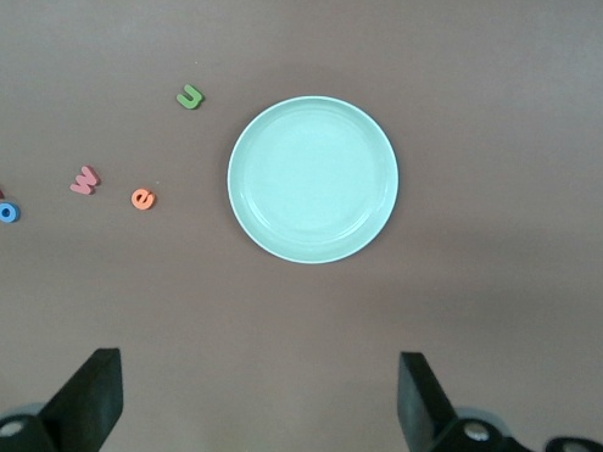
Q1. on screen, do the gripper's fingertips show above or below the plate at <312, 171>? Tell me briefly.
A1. In the shot, the gripper's fingertips are below the plate at <312, 171>.

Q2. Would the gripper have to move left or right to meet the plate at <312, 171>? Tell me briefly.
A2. Looks like right.

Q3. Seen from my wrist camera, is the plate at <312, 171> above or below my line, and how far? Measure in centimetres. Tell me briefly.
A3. Around 3.6 cm up, I think.

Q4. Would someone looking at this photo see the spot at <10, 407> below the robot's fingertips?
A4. Yes.

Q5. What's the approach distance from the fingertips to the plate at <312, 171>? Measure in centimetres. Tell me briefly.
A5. I'd say 40.8 cm.

